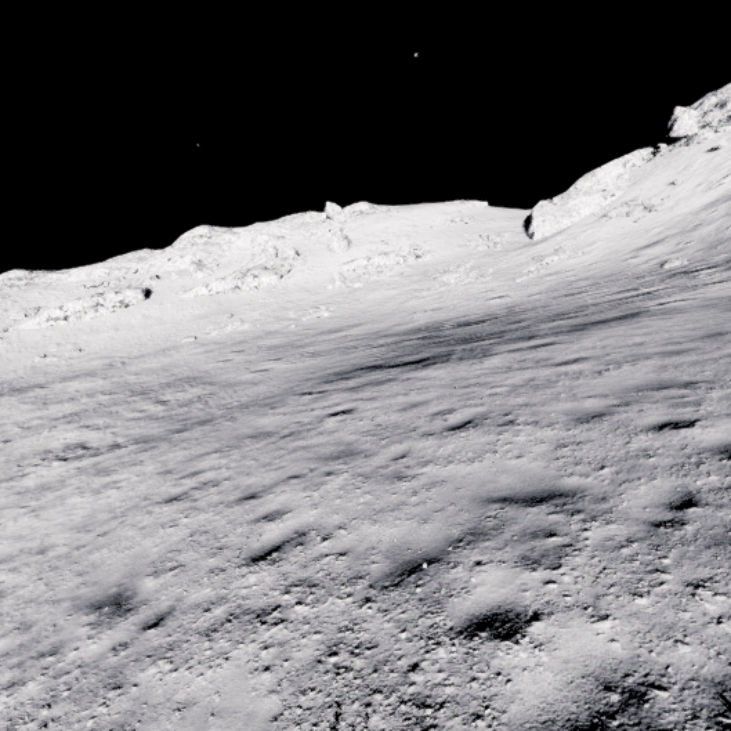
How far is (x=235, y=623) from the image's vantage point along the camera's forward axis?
464cm

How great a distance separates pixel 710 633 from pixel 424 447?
4961mm

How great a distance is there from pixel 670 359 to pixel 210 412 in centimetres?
1387

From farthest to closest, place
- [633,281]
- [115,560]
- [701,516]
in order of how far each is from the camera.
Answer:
[633,281] > [115,560] > [701,516]

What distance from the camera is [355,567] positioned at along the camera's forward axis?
16.0 ft

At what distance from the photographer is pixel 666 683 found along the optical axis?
2696 mm

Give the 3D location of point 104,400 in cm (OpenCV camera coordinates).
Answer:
(-1384, 186, 2353)

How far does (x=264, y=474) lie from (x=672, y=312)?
14.2m

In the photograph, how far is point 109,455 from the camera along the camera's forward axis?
14.0 meters

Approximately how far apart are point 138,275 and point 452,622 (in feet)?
214

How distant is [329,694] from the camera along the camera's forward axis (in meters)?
3.44

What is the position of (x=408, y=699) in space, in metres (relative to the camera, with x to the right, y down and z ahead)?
(0.31, 2.45, 3.17)

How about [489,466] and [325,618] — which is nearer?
[325,618]

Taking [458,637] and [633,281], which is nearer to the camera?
[458,637]

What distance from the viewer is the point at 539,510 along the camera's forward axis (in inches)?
192

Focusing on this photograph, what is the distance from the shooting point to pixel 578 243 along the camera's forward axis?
39.8 m

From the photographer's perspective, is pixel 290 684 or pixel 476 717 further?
pixel 290 684

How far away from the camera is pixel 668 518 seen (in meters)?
4.15

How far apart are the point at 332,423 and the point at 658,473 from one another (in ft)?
23.4

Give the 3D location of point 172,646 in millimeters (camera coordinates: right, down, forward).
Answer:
(-2057, 2990, 4652)

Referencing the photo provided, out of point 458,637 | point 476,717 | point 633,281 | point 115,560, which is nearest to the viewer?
point 476,717

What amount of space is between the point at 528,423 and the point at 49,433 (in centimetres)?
1990

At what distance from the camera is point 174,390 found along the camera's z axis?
2224cm
